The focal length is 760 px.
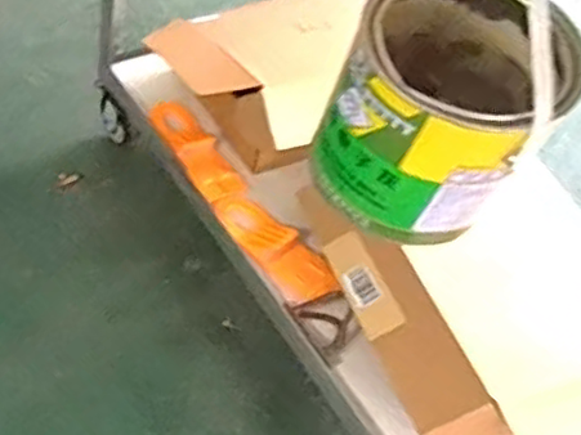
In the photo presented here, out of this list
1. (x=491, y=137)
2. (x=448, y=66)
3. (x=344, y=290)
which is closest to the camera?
(x=491, y=137)

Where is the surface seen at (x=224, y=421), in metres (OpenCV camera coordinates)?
(-0.086, 0.266, 0.989)

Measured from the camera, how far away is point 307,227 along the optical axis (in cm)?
105.0

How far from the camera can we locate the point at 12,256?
107.6cm

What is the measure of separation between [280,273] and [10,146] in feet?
1.794

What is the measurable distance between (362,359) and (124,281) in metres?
0.360

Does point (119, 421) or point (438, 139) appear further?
point (119, 421)

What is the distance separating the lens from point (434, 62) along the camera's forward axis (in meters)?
0.715

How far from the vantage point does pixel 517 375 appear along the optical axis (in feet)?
3.167

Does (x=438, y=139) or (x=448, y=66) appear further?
(x=448, y=66)

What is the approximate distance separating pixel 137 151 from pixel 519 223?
23.48 inches

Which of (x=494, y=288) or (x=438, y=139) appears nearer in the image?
(x=438, y=139)

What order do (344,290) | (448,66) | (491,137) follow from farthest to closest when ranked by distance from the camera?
(344,290) > (448,66) > (491,137)

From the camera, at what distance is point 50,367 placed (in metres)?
0.977

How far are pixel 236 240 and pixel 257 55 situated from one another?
0.847 ft

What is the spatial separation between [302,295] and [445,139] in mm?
448

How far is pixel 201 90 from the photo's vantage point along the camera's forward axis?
101.4 cm

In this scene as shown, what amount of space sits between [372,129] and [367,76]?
0.039 metres

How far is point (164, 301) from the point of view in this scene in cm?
107.8

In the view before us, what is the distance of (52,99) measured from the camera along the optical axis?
51.54 inches

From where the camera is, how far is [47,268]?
107.8 centimetres

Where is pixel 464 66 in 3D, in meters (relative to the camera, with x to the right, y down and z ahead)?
(0.143, -0.129, 0.708)

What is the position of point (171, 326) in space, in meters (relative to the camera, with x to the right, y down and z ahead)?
(-0.166, 0.153, 1.057)
